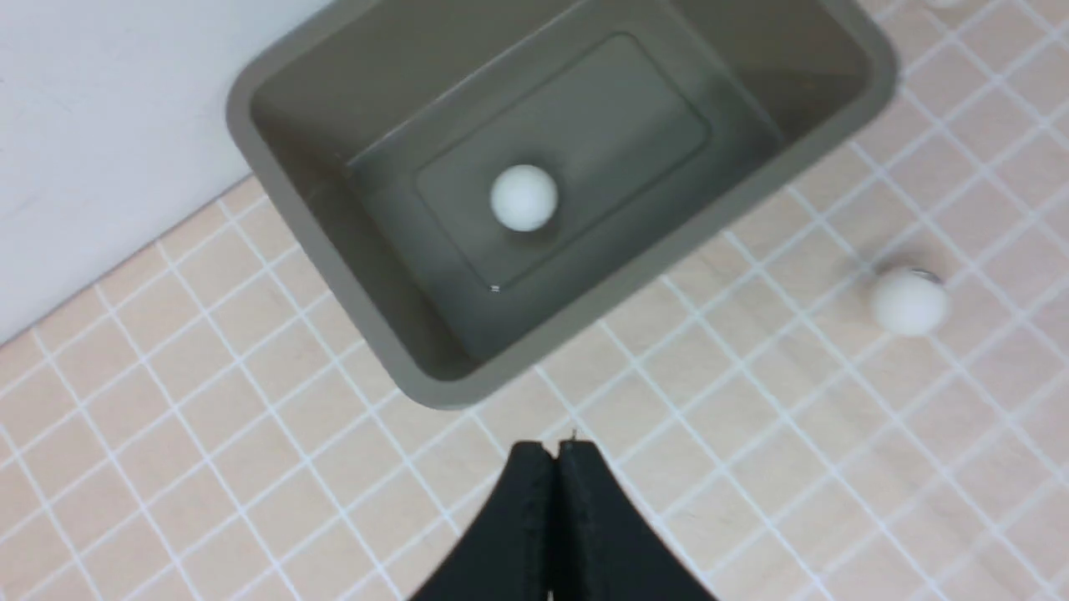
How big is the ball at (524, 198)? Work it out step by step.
Physical size ≈ 4.0 cm
Endpoints: (524, 164), (524, 231)
Size in the image = 231 - 164 = 67 px
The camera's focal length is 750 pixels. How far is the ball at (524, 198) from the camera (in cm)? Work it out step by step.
Depth = focal length × physical size / size in the image = 750 × 4.0 / 67 = 44.8 cm
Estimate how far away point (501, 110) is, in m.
0.494
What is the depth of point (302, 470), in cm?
45.6
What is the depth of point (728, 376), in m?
0.446
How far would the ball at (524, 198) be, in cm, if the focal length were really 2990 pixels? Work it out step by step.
Depth = focal length × physical size / size in the image = 2990 × 4.0 / 67 = 178.5 cm
